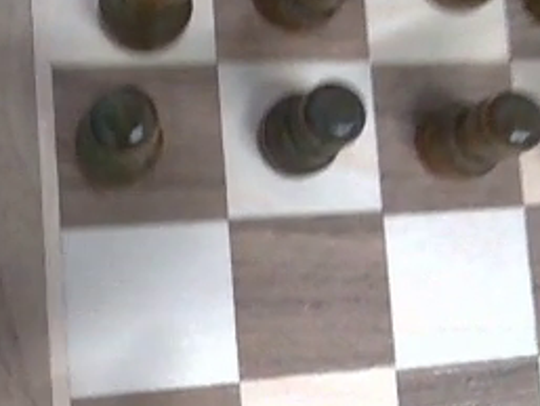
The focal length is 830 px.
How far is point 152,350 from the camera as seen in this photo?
14.8 centimetres

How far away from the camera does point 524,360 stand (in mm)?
165

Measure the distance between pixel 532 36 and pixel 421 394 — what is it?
7.6cm

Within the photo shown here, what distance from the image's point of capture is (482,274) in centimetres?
16.5

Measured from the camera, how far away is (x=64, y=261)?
14.6 cm

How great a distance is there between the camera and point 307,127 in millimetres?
135

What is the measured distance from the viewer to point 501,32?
171mm

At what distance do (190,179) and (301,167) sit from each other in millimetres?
21

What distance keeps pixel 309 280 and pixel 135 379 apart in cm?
3.7

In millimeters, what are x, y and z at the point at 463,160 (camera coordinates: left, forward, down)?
(-36, 156, -8)

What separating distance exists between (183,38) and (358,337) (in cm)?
6.5

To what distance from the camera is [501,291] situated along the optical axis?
0.542 ft

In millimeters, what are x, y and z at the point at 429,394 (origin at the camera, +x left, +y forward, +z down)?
(-31, 160, 37)

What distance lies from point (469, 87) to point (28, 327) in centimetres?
9.7

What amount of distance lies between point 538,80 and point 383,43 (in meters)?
0.034

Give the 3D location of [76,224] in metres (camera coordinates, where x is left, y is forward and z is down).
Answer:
(0.035, 0.147, 0.004)

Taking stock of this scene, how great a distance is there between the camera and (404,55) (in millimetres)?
166

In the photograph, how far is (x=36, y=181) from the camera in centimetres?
14.6
